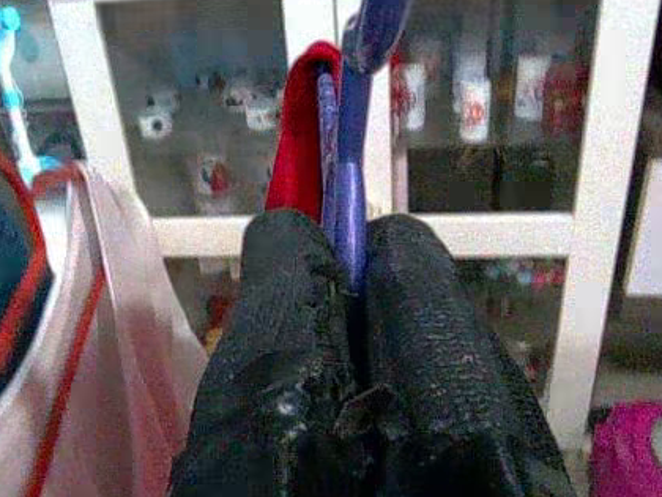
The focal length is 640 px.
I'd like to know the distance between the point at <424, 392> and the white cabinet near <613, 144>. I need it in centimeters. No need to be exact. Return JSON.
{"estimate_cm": 84}
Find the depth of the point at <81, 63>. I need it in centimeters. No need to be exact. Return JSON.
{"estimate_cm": 81}
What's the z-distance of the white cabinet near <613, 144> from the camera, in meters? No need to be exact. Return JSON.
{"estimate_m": 0.81}
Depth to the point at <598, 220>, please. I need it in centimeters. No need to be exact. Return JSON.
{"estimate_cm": 86}
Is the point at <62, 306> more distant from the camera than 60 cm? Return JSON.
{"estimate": false}
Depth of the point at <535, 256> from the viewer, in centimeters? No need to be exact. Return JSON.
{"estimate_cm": 91}
